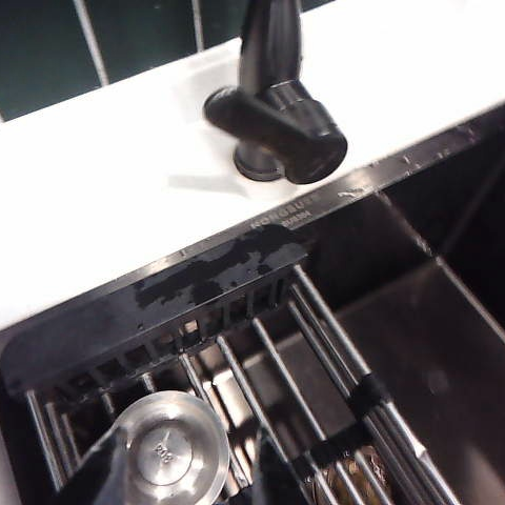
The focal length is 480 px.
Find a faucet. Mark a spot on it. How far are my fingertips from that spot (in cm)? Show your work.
Where the fingertips would meet: pixel (190, 445), depth ≈ 9.5 cm
Faucet: pixel (276, 117), depth ≈ 24.5 cm
Ahead = object depth - fingertip depth = 24.5 - 9.5 = 15.0 cm
Right of the fingertips ≈ 2.9 cm
Down from the fingertips ≈ -10.8 cm
Distance = √(ahead² + right² + down²) = √(15.0² + 2.9² + (-10.8)²) = 18.7 cm
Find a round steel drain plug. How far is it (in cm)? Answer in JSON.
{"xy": [167, 453], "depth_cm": 31.8}
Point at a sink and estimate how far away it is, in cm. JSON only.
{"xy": [291, 216], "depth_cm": 35.5}
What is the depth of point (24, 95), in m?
0.33
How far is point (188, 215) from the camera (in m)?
0.36
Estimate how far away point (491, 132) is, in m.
0.39
